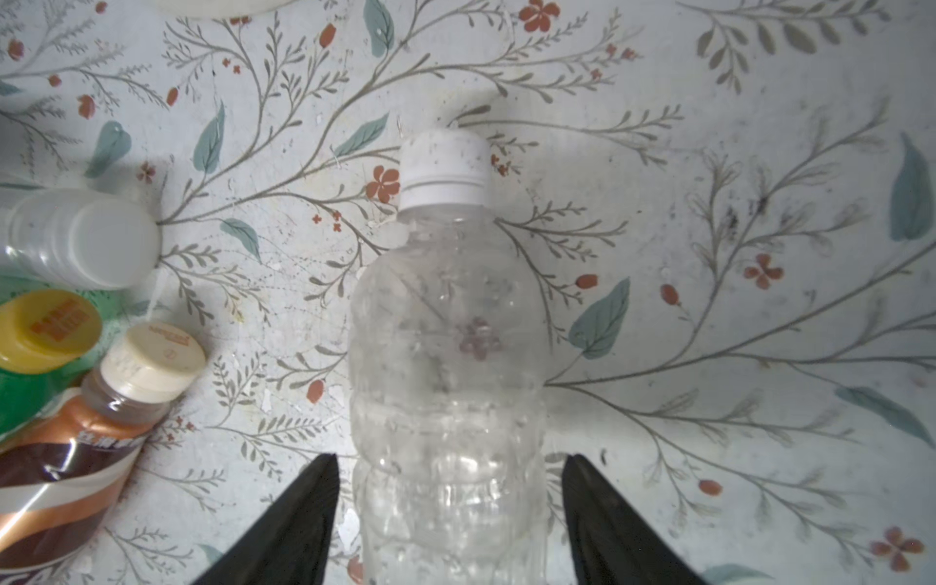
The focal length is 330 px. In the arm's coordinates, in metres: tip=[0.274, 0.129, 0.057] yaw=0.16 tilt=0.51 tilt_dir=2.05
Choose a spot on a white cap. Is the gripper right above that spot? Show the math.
White cap: at (154, 362)
Where the gripper would land: (466, 412)
Offset right in the picture ≈ -0.123 m
Offset up in the picture ≈ 0.021 m
Picture right, in the arm's axes = (cos(yaw), sin(yaw)) = (cos(0.16), sin(0.16)) = (0.987, 0.159)
Picture up, in the arm's axes = (-sin(yaw), cos(yaw)) = (-0.159, 0.987)
Move = offset right × picture right + offset up × picture up = -0.123 × (0.987, 0.159) + 0.021 × (-0.159, 0.987) = (-0.125, 0.001) m
New position = tip + move = (0.274, 0.129) + (-0.125, 0.001) = (0.149, 0.130) m
Distance to move = √((-0.125)² + 0.001²) = 0.125 m
Lined up (within 0.02 m)? 0.125 ≥ 0.02, so no
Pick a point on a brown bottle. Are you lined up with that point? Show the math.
Brown bottle: at (69, 456)
Where the gripper would land: (466, 412)
Offset right in the picture ≈ -0.153 m
Offset up in the picture ≈ -0.013 m
Picture right, in the arm's axes = (cos(yaw), sin(yaw)) = (cos(0.16), sin(0.16)) = (0.987, 0.159)
Picture up, in the arm's axes = (-sin(yaw), cos(yaw)) = (-0.159, 0.987)
Move = offset right × picture right + offset up × picture up = -0.153 × (0.987, 0.159) + (-0.013) × (-0.159, 0.987) = (-0.149, -0.037) m
New position = tip + move = (0.274, 0.129) + (-0.149, -0.037) = (0.125, 0.092) m
Distance to move = √((-0.149)² + (-0.037)²) = 0.154 m
Lined up (within 0.02 m)? 0.154 ≥ 0.02, so no
